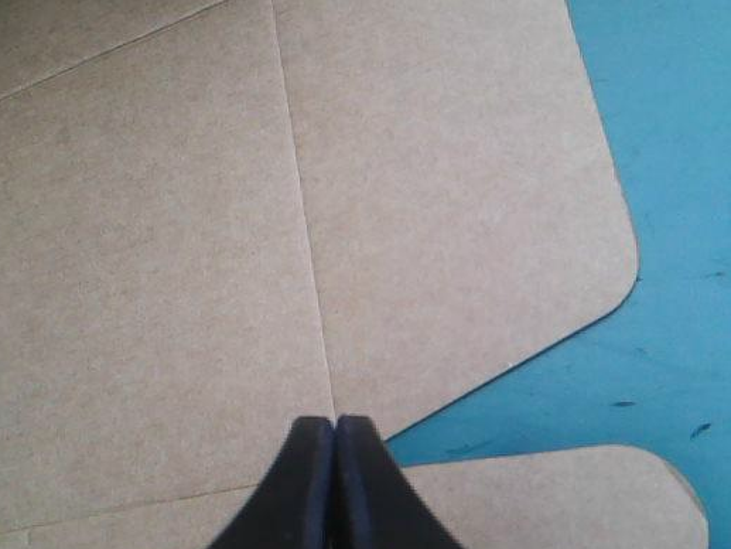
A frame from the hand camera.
[request] Left or right: where is the cover seen at 595,238 relative to the jaws? Return JSON.
[reply] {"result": "right"}
[request] Left or right: where is the flat sheet seen at 86,259 relative to the jaws? Return JSON.
[reply] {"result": "left"}
[request] What up/down adjustment of the end effector, in its own frame, centers it on the cover seen at 595,238? Measure in mm. A rough figure will do. Return JSON. Use signs: + is down.
[reply] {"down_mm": -14}
[request] how far do the fingers have to go forward to get to the cover seen at 595,238
Measure in mm. A rough figure will do. Return JSON.
[reply] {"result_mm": 91}
[request] Please estimate how far the flat sheet seen at 86,259 lies ahead of the gripper tips along its pointing axis. Measure in mm. A rough figure will do. Return JSON.
[reply] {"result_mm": 157}
